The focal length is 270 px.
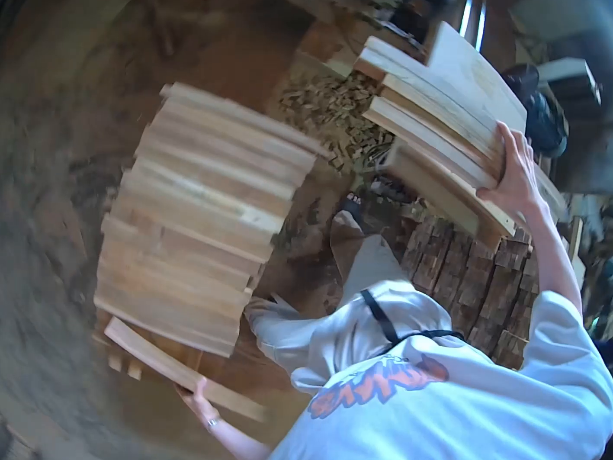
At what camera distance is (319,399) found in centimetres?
29.9

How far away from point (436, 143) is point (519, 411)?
355 mm

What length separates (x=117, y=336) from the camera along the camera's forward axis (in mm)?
422

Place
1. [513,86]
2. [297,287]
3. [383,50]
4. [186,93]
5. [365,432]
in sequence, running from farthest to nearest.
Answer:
[297,287] → [513,86] → [186,93] → [383,50] → [365,432]

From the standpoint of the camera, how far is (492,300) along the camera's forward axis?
2.382ft

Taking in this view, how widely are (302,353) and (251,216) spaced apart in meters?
0.377

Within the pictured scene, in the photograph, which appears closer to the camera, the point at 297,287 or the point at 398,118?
the point at 398,118

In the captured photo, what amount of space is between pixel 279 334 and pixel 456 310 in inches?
27.04

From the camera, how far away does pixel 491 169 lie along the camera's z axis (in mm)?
352

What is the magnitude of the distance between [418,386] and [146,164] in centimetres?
76.6

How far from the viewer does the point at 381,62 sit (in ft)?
1.053

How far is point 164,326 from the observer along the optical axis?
650 millimetres

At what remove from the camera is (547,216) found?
0.980 ft

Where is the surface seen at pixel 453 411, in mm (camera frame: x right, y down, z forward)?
(129, 158, 166)

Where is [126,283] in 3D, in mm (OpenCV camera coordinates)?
(-508, 147, 615)

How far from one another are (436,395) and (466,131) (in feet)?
1.198

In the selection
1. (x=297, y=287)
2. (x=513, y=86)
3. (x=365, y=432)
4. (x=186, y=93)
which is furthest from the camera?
(x=297, y=287)

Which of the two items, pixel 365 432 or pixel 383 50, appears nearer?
pixel 365 432

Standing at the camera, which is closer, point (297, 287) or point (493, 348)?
point (493, 348)

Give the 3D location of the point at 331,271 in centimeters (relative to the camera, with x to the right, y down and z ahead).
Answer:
(13.1, 21.4, 136.1)

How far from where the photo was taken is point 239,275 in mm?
716

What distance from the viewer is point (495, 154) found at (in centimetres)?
34.6

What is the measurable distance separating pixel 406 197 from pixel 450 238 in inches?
13.96
